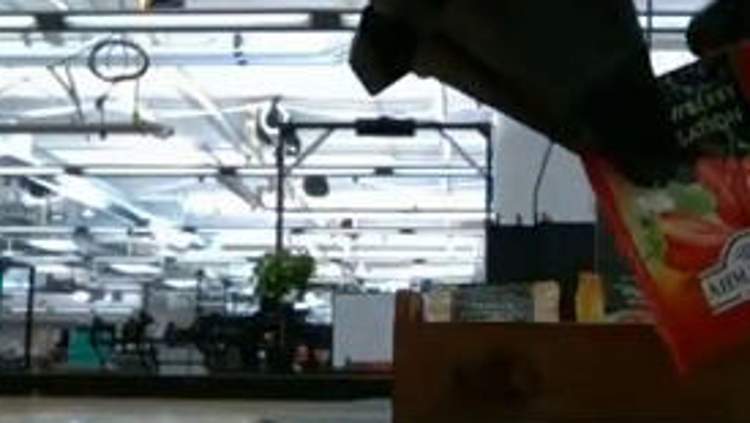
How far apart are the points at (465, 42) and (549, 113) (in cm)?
3.1
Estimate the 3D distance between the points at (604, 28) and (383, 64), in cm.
8.6
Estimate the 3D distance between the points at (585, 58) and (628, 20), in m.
0.01
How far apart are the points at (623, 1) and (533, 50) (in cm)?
2.8
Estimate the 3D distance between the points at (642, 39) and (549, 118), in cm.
3.1
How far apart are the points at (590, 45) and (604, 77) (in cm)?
0.9
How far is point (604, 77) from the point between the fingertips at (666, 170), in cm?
3.3
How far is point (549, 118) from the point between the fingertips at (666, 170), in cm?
3.5
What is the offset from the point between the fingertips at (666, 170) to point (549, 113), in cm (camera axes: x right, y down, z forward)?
-3.2, -1.5, -0.2
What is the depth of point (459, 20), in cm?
21.9
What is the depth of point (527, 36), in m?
0.22
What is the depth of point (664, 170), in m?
0.24
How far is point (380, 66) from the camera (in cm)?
28.8
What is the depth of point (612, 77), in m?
0.23
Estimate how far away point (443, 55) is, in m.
0.24
